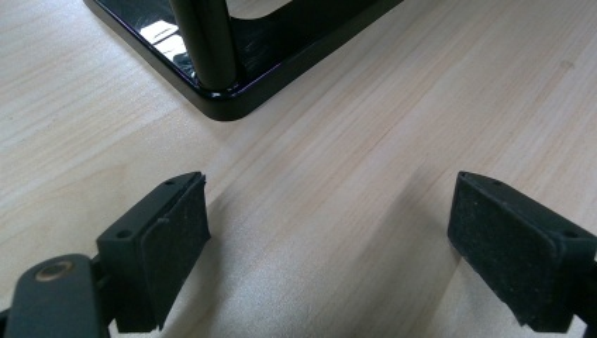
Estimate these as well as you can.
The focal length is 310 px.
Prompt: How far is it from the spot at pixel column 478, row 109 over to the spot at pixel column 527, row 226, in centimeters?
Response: 8.2 centimeters

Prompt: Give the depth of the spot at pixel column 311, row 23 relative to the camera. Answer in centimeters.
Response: 13.6 centimeters

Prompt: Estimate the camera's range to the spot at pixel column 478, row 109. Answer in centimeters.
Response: 12.9 centimeters

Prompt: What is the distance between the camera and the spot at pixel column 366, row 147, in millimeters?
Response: 119 millimeters

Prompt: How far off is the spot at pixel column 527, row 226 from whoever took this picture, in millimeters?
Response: 62 millimeters

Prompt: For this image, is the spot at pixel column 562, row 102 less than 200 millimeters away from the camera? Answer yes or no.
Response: Yes

